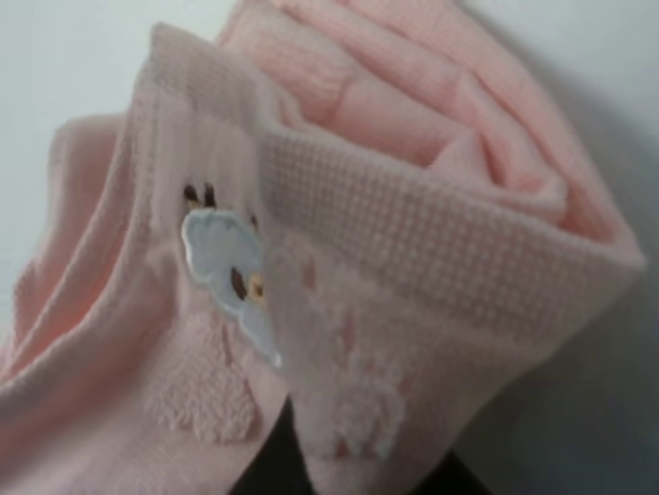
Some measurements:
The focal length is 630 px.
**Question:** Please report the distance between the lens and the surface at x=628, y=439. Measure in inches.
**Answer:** 4.1 in

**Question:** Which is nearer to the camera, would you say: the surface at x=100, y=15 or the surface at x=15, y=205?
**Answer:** the surface at x=100, y=15

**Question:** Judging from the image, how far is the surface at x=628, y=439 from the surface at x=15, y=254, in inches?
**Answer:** 9.9 in

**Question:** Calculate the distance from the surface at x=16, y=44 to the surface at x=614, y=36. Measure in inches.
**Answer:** 9.4 in

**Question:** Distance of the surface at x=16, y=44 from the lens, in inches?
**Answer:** 10.1 in

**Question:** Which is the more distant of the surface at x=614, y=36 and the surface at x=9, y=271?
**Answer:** the surface at x=9, y=271

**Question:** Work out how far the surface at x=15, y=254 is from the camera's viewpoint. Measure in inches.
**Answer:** 10.8 in

